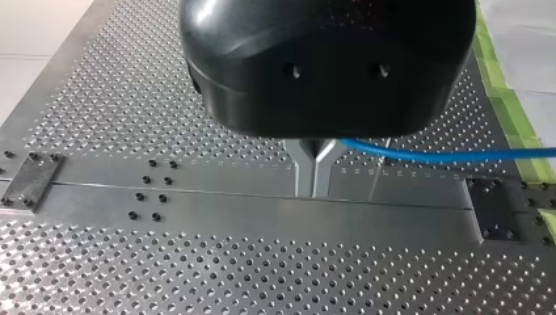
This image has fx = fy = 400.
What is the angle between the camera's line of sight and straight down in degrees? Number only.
42
